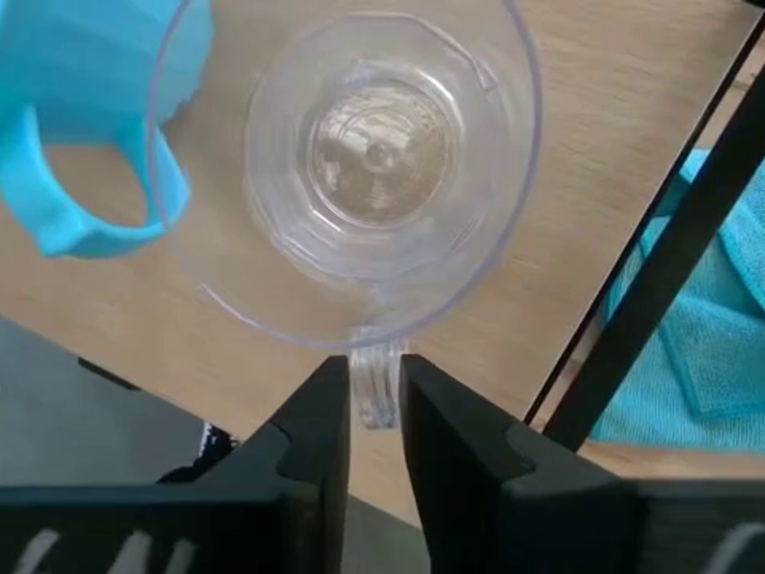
- Gripper yanks the black frame bar sideways, camera view: which way does it go, left or right?
- left
- Does dragging the black frame bar leftward take it away from the middle of the image?
- no
- In a per-half count of items, which half's total, right or left, does the teal cloth near (733, 319) add to?
- right
